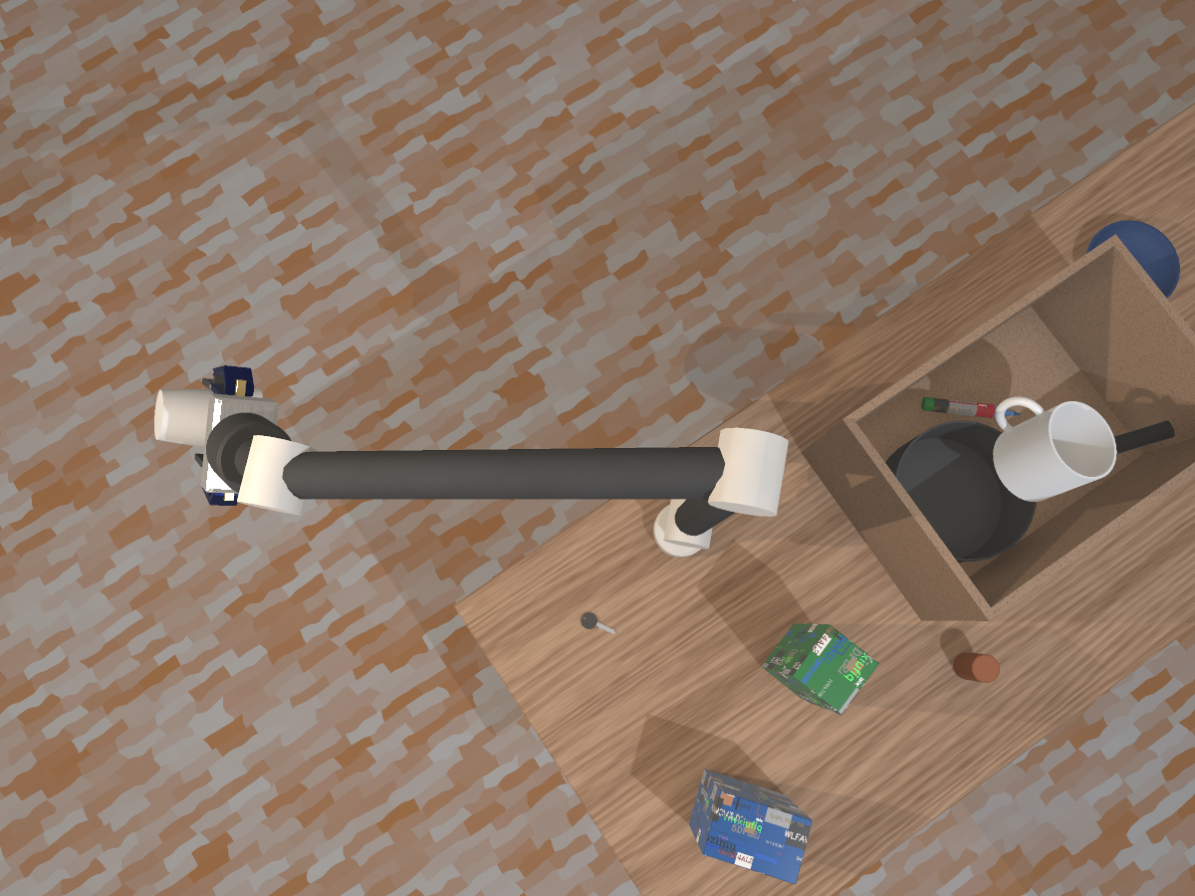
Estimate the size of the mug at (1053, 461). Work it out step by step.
Real size ≈ 10.5 cm
Endpoints: (1051, 495), (1058, 405)
Size in the image = sqrt((1058 - 1051)^2 + (495 - 405)^2) = 90 px
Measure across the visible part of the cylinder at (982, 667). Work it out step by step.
Real size ≈ 5.7 cm
Endpoints: (953, 664), (999, 670)
Size in the image = sqrt((999 - 953)^2 + (670 - 664)^2) = 46 px
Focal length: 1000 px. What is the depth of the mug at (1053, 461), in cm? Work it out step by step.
Distance from the camera = focal length * real size / size in the image = 1000 * 10.5 / 90 = 116.7 cm
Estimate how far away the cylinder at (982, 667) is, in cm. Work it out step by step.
Distance from the camera = focal length * real size / size in the image = 1000 * 5.7 / 46 = 123.9 cm
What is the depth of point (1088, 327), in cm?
124.4
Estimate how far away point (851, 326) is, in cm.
224.6
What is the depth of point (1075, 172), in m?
2.310
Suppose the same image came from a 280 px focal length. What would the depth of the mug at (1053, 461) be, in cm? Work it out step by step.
Distance from the camera = focal length * real size / size in the image = 280 * 10.5 / 90 = 32.7 cm
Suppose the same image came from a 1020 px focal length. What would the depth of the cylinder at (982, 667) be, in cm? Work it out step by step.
Distance from the camera = focal length * real size / size in the image = 1020 * 5.7 / 46 = 126.4 cm
